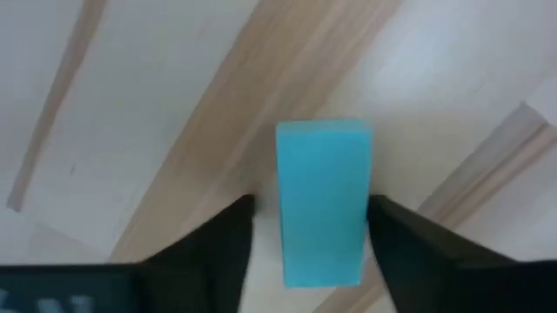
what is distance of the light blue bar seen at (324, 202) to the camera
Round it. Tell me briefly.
8 centimetres.
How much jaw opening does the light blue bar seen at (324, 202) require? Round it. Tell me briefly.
Approximately 3 centimetres.
